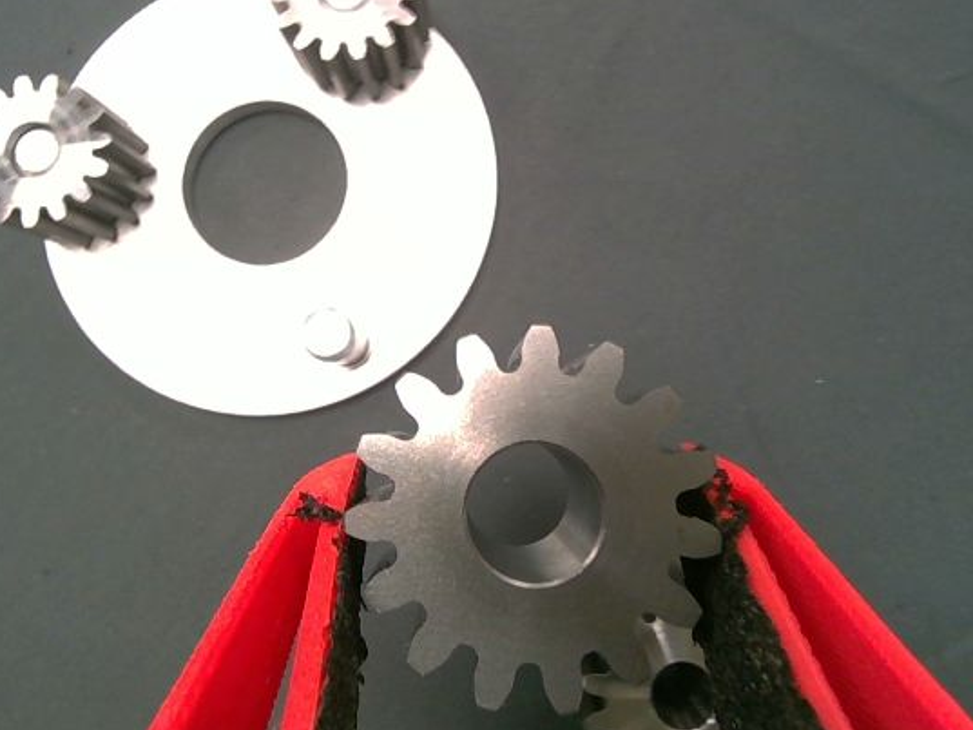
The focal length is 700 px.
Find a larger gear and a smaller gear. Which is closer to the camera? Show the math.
Larger gear: at (564, 598), depth ≈ 7.4 cm
Smaller gear: at (60, 169), depth ≈ 18.6 cm
Depths: 7.4 < 18.6
Closer to the camera: larger gear
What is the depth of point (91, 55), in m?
0.227
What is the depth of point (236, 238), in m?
0.216
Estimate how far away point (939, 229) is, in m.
0.210
